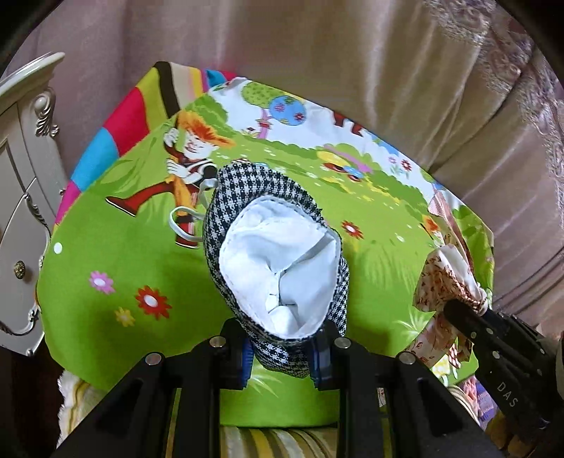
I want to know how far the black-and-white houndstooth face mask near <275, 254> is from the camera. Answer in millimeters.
Roughly 90 mm.
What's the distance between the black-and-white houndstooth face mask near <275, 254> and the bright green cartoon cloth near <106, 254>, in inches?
Roughly 6.5 in.
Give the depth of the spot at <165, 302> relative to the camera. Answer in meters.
Roughly 0.173 m.
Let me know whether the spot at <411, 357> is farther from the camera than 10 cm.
No.
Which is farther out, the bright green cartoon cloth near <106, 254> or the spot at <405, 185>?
The spot at <405, 185>.
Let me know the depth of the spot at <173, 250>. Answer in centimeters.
Roughly 20.6 cm.
